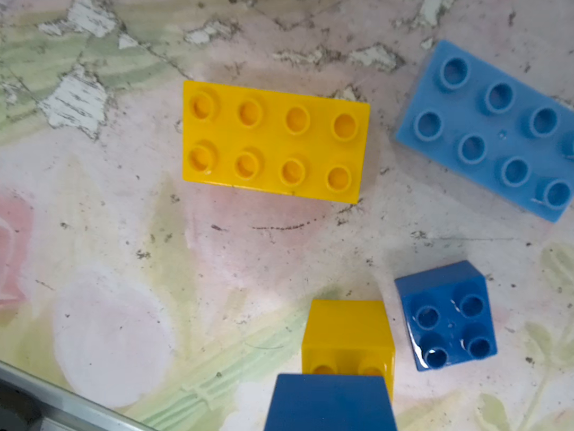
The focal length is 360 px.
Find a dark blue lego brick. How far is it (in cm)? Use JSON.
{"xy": [329, 428], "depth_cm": 8.5}
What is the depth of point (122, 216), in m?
0.153
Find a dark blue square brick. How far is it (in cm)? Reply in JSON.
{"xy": [449, 314], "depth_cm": 13.5}
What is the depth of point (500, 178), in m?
0.118
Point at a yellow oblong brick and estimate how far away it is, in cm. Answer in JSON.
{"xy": [277, 140], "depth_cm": 12.3}
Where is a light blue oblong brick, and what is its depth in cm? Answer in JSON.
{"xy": [503, 130], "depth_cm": 11.8}
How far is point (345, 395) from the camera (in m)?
0.099
